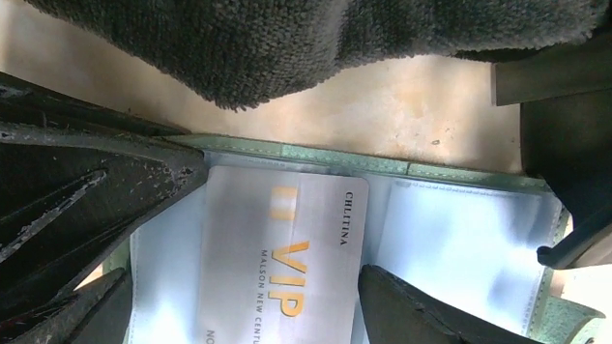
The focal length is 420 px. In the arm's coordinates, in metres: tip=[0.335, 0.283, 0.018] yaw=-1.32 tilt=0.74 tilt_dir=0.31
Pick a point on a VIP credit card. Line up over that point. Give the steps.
VIP credit card: pixel (282, 227)
Spot straight below the gripper: (246, 268)
Offset right in the picture ≈ 0.013 m
Offset up in the picture ≈ 0.015 m
Picture right, in the arm's axes = (cos(yaw), sin(yaw)) = (cos(-1.32), sin(-1.32)) = (0.248, -0.969)
Picture up, in the arm's axes = (-sin(yaw), cos(yaw)) = (0.969, 0.248)
Move = offset right × picture right + offset up × picture up = 0.013 × (0.248, -0.969) + 0.015 × (0.969, 0.248) = (0.018, -0.009) m
Target = tip + move = (0.335, 0.283) + (0.018, -0.009) = (0.353, 0.274) m
Distance to move = √(0.018² + (-0.009)²) = 0.02012 m
Lined up before moving (within 0.02 m)? 0.02012 ≥ 0.02, so no
